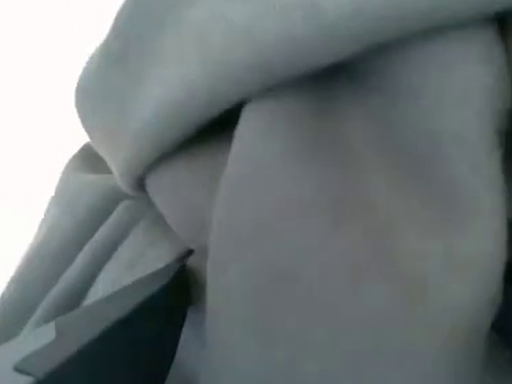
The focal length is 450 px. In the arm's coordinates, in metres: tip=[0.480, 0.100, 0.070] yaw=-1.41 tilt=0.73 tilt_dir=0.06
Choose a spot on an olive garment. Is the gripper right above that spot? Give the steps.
Olive garment: at (365, 264)
Spot straight below the gripper: (338, 298)
Error right in the image ≈ -0.001 m
Error up in the image ≈ 0.000 m
Image right, in the arm's axes = (cos(yaw), sin(yaw)) = (cos(-1.41), sin(-1.41)) = (0.160, -0.987)
Image up, in the arm's axes = (-sin(yaw), cos(yaw)) = (0.987, 0.160)
Move = error right · image right + error up · image up = -0.001 · (0.160, -0.987) + 0.000 · (0.987, 0.160) = (0.000, 0.001) m
New position = tip + move = (0.480, 0.100) + (0.000, 0.001) = (0.480, 0.101) m
Distance to move = √(0.000² + 0.001²) = 0.001 m
Lined up (within 0.02 m)? 0.001 < 0.02, so yes
